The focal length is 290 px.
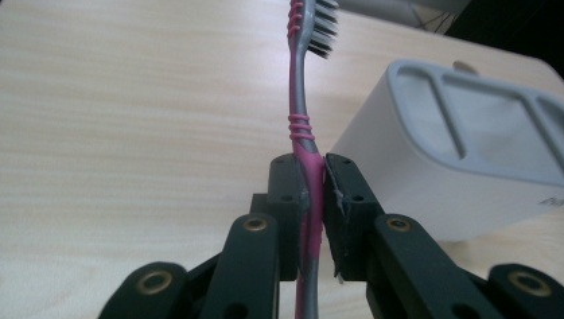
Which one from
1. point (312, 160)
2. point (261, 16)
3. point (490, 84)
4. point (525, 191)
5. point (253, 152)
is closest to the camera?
point (312, 160)

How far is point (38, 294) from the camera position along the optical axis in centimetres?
15.7

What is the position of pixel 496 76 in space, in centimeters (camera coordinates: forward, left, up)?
(46.1, -34.1, 13.3)

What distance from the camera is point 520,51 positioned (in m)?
1.19

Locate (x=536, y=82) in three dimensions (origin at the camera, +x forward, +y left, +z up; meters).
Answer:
(0.492, -0.432, 0.130)

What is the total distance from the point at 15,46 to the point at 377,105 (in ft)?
0.92

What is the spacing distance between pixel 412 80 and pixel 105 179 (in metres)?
0.21

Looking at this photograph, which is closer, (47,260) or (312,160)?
(312,160)

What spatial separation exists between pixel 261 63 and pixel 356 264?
0.866 ft

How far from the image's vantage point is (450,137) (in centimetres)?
15.9

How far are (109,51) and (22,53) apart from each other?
6.0 centimetres

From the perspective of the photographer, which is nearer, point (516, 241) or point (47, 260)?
point (47, 260)

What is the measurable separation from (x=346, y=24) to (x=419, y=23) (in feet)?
6.46

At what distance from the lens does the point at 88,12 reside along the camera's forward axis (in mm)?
272

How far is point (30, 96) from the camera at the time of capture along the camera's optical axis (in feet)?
0.70

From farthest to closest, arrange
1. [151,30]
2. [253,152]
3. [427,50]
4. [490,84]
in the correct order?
[427,50], [151,30], [253,152], [490,84]

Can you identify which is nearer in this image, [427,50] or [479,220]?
[479,220]

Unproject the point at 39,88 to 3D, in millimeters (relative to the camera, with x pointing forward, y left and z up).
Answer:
(218, 182, 54)

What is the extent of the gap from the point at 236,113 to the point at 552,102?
9.28 inches

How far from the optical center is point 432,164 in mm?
139

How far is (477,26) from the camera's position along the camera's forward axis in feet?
4.33

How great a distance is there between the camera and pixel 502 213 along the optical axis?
19.2cm

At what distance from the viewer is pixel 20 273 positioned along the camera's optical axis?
159mm
